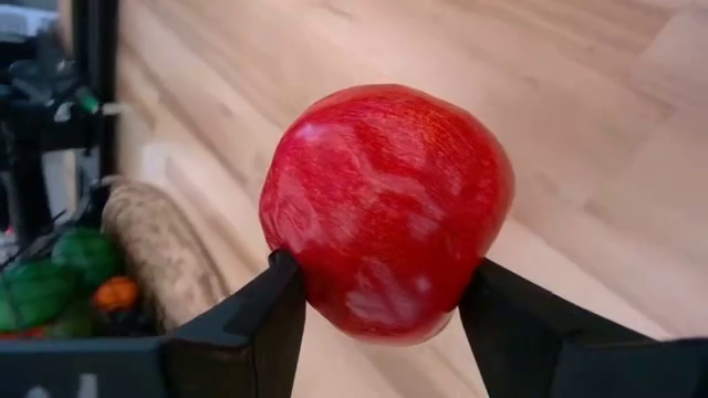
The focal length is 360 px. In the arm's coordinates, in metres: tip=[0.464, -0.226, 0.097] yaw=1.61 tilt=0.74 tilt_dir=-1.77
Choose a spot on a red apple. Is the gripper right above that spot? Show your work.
Red apple: at (386, 210)
Where the gripper would land: (385, 262)
Error right in the picture ≈ 0.013 m
Error up in the picture ≈ 0.022 m
Picture right, in the arm's axes = (cos(yaw), sin(yaw)) = (cos(1.61), sin(1.61)) = (-0.039, 0.999)
Picture up, in the arm's axes = (-sin(yaw), cos(yaw)) = (-0.999, -0.039)
Move = error right * picture right + error up * picture up = 0.013 * (-0.039, 0.999) + 0.022 * (-0.999, -0.039) = (-0.022, 0.012) m
New position = tip + move = (0.464, -0.226) + (-0.022, 0.012) = (0.442, -0.214) m
Distance to move = sqrt((-0.022)^2 + 0.012^2) = 0.025 m
Lined up (within 0.02 m)? 0.025 >= 0.02, so no
